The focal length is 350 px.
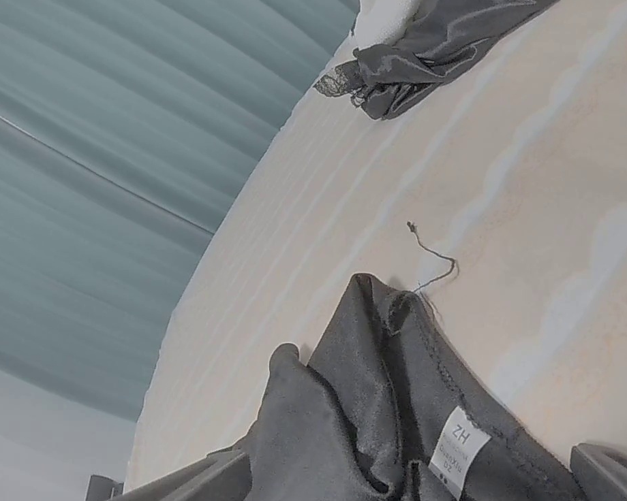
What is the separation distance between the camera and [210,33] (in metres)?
1.364

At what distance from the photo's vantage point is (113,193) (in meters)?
1.629

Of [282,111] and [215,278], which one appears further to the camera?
[282,111]

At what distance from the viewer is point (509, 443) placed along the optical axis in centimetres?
8.8

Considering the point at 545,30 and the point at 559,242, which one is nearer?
the point at 559,242

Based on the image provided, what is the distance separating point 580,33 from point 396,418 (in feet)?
0.727

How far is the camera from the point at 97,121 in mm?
1473

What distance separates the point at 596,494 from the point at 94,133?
188.3 cm

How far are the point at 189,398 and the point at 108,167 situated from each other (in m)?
1.438

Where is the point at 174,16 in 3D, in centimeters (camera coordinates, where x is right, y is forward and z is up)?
(-60.8, 131.3, 94.6)

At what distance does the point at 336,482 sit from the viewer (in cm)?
11.9

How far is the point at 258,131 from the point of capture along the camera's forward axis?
1572mm

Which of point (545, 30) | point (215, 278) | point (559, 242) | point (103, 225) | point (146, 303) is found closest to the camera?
point (559, 242)

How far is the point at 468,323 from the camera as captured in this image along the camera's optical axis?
12.9 cm

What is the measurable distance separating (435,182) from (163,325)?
2072 mm

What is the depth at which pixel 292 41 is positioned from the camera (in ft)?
4.620

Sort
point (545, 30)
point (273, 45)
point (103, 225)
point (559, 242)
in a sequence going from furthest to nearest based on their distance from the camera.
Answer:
point (103, 225) > point (273, 45) > point (545, 30) > point (559, 242)

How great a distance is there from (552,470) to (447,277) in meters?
0.095

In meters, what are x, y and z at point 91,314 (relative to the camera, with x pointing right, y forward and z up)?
(-1.276, 1.901, -0.332)

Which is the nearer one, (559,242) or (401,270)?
(559,242)

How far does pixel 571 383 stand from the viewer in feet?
0.264

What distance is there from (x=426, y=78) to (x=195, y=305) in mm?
832

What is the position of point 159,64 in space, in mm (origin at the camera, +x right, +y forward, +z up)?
(-672, 1400, 775)
